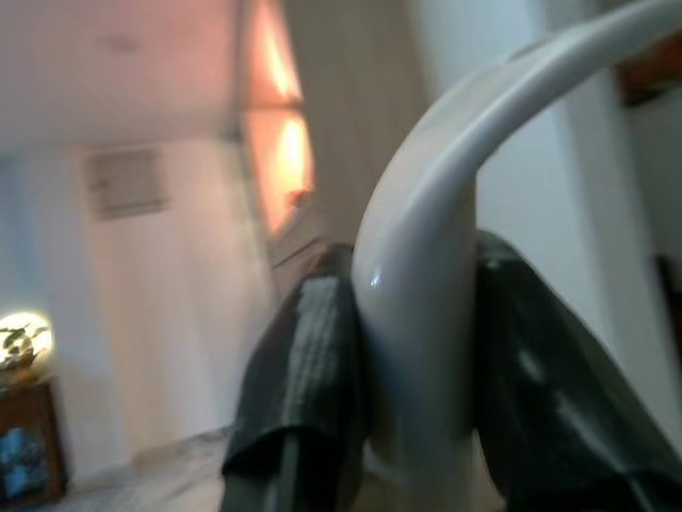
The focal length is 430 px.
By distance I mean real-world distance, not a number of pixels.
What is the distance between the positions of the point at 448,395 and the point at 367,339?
16 mm

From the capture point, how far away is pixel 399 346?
66 mm

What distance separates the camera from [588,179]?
909 millimetres

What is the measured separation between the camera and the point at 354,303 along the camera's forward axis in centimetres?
6.9

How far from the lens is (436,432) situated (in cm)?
7.1

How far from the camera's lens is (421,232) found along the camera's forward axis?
62mm

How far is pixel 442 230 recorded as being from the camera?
62mm

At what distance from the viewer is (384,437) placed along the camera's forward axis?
0.073 meters

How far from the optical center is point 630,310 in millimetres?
902

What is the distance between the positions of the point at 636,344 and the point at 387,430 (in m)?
1.038

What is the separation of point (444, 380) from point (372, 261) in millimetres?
22

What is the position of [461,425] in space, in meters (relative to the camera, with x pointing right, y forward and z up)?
(0.020, 0.072, -0.029)

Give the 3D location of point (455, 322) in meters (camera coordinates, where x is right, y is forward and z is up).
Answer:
(0.017, 0.065, -0.011)

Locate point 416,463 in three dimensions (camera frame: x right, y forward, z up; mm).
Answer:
(13, 73, -37)

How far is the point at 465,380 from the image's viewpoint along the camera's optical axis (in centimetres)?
6.9
